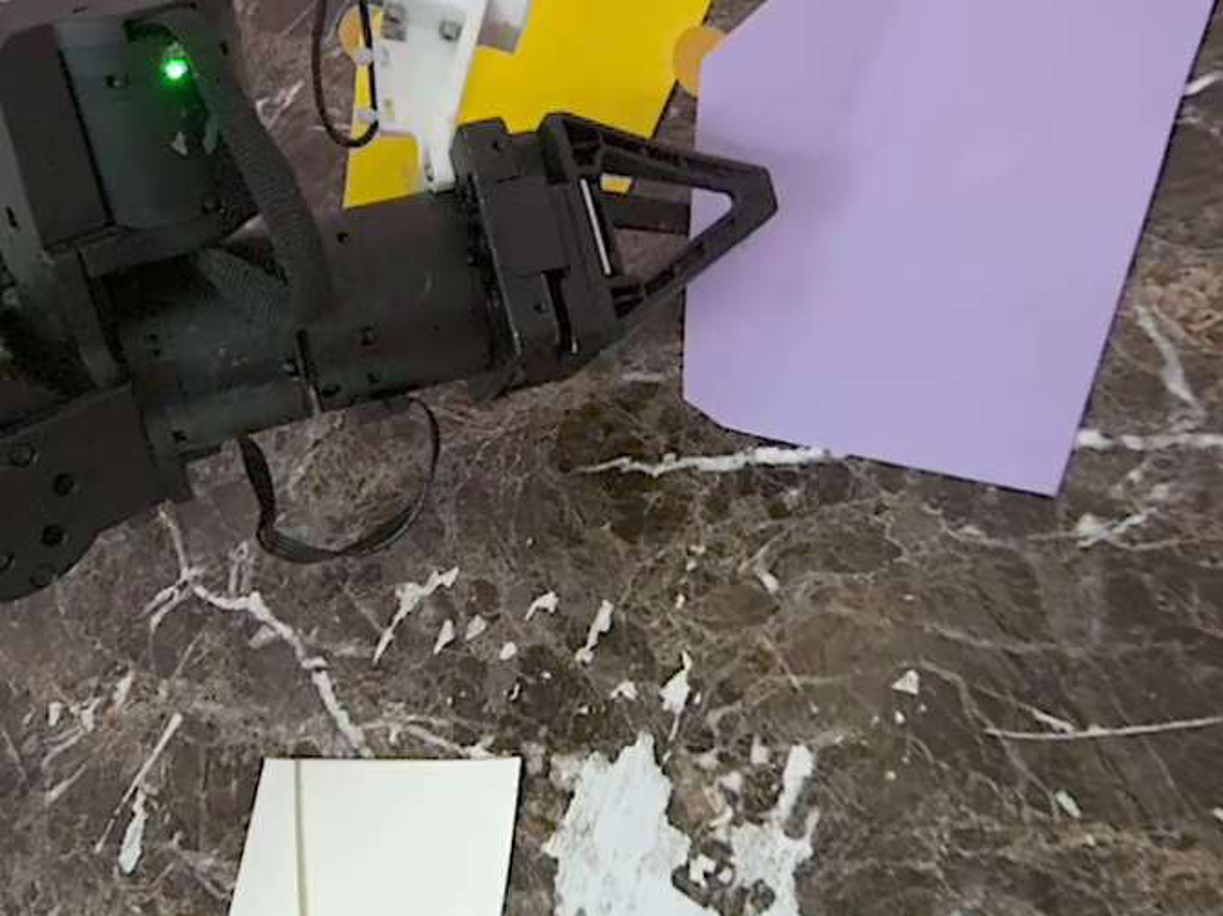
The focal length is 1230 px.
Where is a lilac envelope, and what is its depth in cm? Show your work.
Pixel: (949, 85)
Opposite edges: (717, 53), (1153, 191)
Span in the image = sqrt((1153 - 717)^2 + (191 - 53)^2) = 457 px
Real span: about 15.2 cm
Depth = focal length * real span / span in the image = 1230 * 15.2 / 457 = 40.9 cm
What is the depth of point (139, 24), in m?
0.300
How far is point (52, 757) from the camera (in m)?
0.505
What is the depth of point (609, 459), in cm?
42.9
